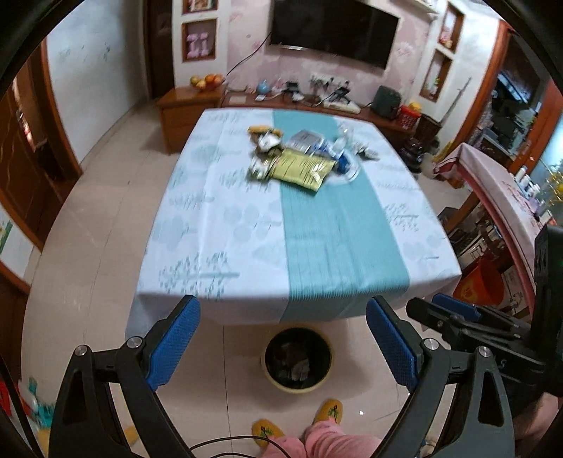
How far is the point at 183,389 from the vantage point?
69.5 cm

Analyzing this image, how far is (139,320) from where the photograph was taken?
0.307 meters

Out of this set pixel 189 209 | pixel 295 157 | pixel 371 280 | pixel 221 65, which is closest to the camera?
pixel 371 280

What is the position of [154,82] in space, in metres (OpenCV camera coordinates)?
(-1.942, -2.407, 2.254)

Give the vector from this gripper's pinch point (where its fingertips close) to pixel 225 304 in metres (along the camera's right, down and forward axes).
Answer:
(-0.085, 0.068, 0.188)

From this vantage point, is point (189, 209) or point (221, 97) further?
point (221, 97)

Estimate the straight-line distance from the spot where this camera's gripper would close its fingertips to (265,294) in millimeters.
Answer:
194

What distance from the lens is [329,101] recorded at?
1568 millimetres

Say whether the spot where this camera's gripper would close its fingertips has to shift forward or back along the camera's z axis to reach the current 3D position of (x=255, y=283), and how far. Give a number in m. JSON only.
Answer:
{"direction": "forward", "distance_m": 0.193}

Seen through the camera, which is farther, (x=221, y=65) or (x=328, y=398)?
(x=221, y=65)

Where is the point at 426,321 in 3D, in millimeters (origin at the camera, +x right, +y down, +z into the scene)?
(117, 66, 135)

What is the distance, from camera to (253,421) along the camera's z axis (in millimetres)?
660

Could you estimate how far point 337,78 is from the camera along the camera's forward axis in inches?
62.78

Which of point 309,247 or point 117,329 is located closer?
point 309,247

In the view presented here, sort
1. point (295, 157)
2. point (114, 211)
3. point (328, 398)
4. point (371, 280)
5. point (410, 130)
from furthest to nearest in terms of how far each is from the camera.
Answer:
point (410, 130), point (114, 211), point (328, 398), point (295, 157), point (371, 280)

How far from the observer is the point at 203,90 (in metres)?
1.299

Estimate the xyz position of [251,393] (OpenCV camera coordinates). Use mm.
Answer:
(-123, 648, 735)

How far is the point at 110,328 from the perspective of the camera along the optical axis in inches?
30.36

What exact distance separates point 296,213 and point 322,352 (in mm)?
553

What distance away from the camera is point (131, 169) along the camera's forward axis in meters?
1.451

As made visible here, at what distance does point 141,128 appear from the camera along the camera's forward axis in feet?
6.136

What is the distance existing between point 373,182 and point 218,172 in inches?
15.15

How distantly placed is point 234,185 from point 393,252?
353 mm

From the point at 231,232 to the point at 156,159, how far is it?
165.6 cm

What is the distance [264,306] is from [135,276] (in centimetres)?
98.5

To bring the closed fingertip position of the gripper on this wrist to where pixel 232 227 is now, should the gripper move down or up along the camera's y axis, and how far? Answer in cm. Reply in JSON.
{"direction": "up", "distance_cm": 5.5}

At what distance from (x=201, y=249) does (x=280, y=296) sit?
15.0cm
